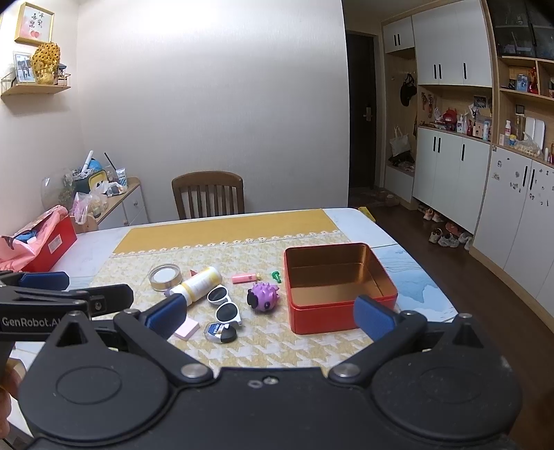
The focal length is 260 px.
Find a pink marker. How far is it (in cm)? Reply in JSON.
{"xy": [247, 277], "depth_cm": 53.7}
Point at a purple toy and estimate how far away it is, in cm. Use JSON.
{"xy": [262, 297], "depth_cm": 44.0}
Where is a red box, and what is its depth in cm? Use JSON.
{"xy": [325, 278], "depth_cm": 53.6}
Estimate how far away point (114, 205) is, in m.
1.027
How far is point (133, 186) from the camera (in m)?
1.276
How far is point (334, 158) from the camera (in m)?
1.498
